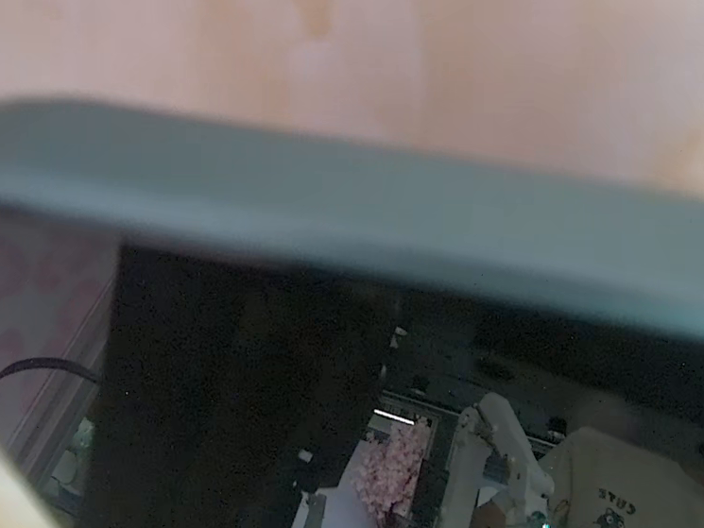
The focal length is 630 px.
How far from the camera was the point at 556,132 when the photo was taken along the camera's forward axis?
0.07 metres

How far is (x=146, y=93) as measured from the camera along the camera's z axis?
0.07 meters

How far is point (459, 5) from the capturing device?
0.06 metres

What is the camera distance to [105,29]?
7.0 cm

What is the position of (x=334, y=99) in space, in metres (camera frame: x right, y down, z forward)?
(-0.002, -0.017, 0.069)

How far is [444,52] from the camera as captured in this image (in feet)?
0.21

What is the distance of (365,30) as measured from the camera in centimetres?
6.5

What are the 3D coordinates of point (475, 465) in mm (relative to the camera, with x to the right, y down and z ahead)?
(16, 22, 80)

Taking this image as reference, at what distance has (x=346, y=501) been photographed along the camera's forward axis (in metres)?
0.09

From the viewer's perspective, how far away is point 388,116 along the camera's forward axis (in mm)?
69

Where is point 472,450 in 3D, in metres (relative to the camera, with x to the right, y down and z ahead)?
(0.015, 0.020, 0.079)

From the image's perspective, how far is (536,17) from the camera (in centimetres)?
6.1
